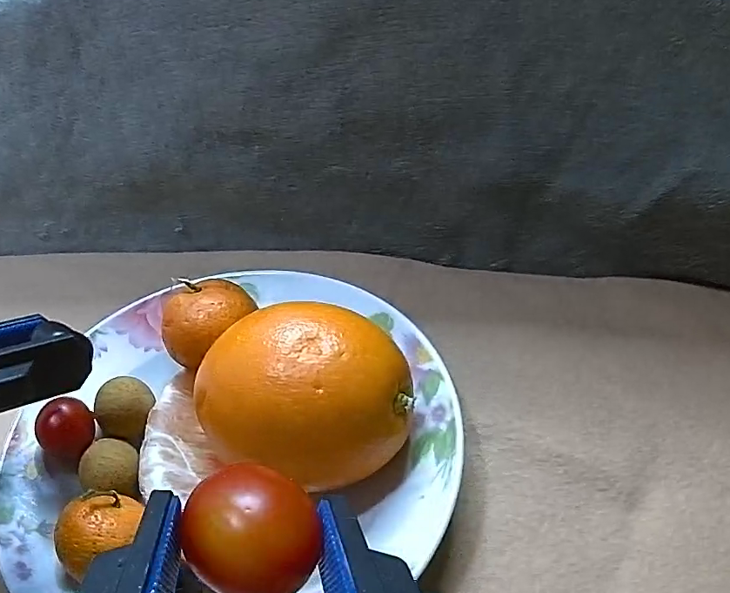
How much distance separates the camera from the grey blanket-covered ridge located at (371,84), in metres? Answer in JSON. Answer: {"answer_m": 0.223}
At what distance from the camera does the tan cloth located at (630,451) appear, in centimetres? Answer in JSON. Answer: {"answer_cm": 19.2}
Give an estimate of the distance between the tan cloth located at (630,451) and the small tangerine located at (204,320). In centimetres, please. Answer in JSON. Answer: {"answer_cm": 17.8}
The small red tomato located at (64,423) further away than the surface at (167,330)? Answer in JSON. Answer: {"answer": false}
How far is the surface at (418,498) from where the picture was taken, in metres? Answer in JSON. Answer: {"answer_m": 0.160}
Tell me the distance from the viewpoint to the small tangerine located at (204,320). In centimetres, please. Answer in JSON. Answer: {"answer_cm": 19.8}
